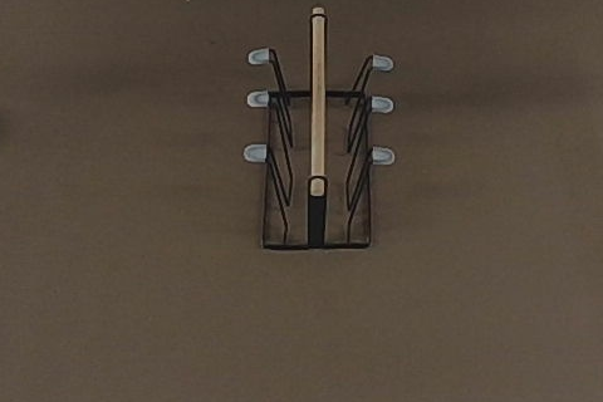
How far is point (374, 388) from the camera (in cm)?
84.9
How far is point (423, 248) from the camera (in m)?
0.947
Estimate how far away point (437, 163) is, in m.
1.018
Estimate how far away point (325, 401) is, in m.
0.841
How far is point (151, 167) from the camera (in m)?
1.005
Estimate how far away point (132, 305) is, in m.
0.899
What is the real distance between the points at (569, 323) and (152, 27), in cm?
69.4
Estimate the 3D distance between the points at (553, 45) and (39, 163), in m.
0.740
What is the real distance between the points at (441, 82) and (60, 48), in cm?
55.1
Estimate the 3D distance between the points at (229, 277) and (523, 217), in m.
0.374
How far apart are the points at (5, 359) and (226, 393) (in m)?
0.251
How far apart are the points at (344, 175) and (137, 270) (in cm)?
28.1
